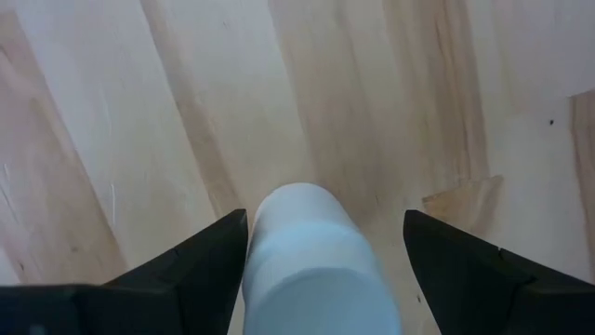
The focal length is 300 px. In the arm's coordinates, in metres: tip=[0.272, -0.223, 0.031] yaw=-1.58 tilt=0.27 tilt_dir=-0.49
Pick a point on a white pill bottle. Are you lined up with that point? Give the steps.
White pill bottle: at (316, 261)
Where the gripper would land: (327, 223)
Gap right in the picture ≈ -0.012 m
Gap up in the picture ≈ 0.005 m (measured parallel to the ground, though from here the point appears below the landing spot)
Picture right, in the arm's axes = (cos(yaw), sin(yaw)) = (cos(-1.58), sin(-1.58)) = (-0.009, -1.000)
Picture up, in the arm's axes = (-sin(yaw), cos(yaw)) = (1.000, -0.009)
Move = gap right × picture right + gap up × picture up = -0.012 × (-0.009, -1.000) + 0.005 × (1.000, -0.009) = (0.005, 0.012) m
Goal = tip + move = (0.272, -0.223) + (0.005, 0.012) = (0.277, -0.211) m
Distance to move = √(0.005² + 0.012²) = 0.013 m
Lined up (within 0.02 m)? 0.013 < 0.02, so yes
